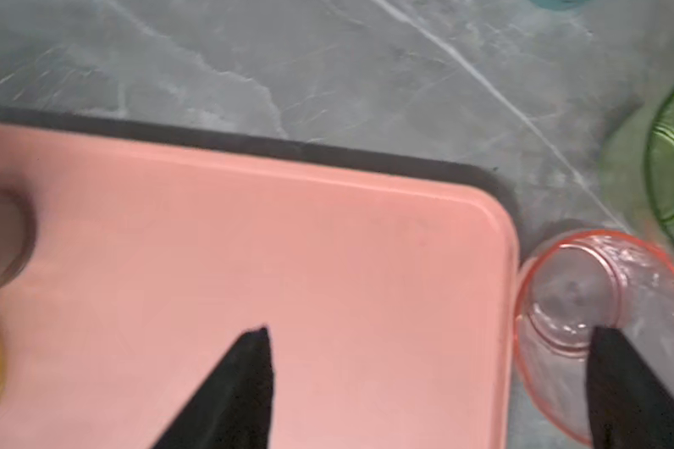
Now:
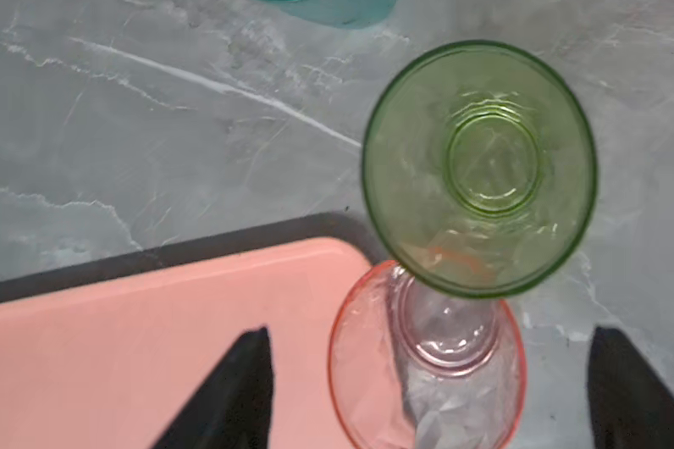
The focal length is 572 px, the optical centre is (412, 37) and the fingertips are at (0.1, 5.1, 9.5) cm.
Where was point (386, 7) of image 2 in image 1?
out of view
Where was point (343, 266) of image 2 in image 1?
[480, 220]
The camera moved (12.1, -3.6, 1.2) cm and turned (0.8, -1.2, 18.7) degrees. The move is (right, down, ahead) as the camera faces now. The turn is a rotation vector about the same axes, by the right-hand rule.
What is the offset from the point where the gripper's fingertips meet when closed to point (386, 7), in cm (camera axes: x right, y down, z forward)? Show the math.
Match in image 1: out of view, so can't triangulate
Depth ≈ 34.9 cm
Right of the camera = (x - centre x) × depth / focal length = (386 - 412) × 34.9 / 572 = -1.6 cm
Down from the camera = (y - centre y) × depth / focal length = (7 - 37) × 34.9 / 572 = -1.8 cm
From the fingertips = (right, down, depth) - fingertips = (-1.6, -1.8, 34.9) - (0.1, 5.1, 9.5) = (-1.7, -6.9, 25.4) cm
If I closed now, would that point be between the fingertips? no
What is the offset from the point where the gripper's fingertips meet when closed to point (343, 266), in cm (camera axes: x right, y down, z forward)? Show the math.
Match in image 1: (480, 220)
Lens distortion: small
Without the rotation = (480, 220) rotated by (-0.8, 1.2, -18.7) degrees = (549, 196)
Parallax in x = 549 - 343 = 206 px
Pixels from centre = 549 - 412 = 137 px
Depth = (focal length × move right - pixels from centre × move ahead) / parallax = (572 × 12.1 - 137 × 1.2) / 206 = (6921.2 - 164.4) / 206 = 6756.8 / 206 = 32.8 cm
Right of the camera ≈ -4.0 cm
Down from the camera ≈ 12.3 cm
From the fingertips = (right, down, depth) - fingertips = (-4.0, 12.3, 32.8) - (0.1, 5.1, 9.5) = (-4.1, 7.2, 23.3) cm
If I closed now, would that point be between the fingertips? no
